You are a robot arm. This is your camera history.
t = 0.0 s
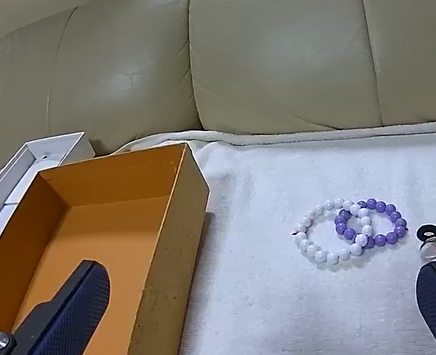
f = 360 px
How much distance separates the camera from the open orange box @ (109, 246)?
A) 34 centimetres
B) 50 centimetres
A
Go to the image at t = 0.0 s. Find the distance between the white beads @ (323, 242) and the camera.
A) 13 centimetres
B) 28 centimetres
B
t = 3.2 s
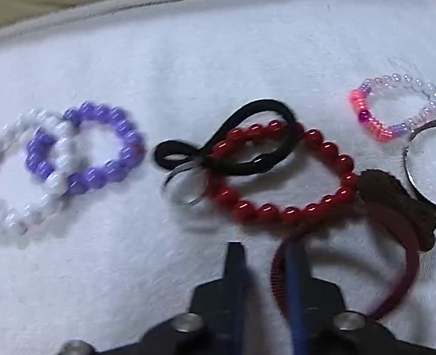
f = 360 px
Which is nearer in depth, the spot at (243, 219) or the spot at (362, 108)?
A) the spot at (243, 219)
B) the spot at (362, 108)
A
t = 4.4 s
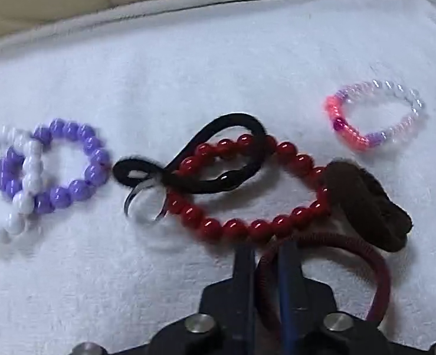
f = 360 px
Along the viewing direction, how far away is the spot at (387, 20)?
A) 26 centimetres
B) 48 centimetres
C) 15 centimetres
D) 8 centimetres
A
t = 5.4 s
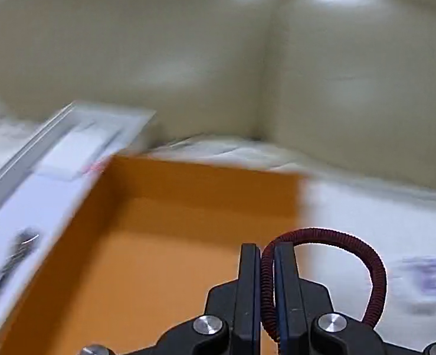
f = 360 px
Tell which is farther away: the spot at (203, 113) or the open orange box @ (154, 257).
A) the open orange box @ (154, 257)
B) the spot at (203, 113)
B
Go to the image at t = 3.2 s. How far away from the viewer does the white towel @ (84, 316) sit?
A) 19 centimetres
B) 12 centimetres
B
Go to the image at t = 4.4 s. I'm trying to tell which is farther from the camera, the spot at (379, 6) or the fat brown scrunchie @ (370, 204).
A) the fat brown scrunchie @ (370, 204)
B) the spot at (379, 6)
B
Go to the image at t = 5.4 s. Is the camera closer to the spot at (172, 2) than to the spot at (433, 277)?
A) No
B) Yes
A
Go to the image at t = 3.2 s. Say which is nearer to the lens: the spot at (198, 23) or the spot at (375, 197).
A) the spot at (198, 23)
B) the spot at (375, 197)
B
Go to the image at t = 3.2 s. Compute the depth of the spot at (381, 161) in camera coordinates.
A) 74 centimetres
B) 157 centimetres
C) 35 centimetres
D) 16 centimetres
D
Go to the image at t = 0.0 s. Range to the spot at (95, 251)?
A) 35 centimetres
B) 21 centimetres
A
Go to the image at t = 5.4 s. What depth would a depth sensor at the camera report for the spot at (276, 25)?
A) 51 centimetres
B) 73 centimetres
A
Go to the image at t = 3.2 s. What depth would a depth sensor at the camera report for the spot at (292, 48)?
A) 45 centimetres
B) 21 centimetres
B
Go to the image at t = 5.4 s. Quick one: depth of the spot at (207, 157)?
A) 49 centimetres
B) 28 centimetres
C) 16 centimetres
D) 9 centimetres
A
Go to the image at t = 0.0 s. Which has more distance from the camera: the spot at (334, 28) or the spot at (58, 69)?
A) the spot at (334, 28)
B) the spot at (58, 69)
B
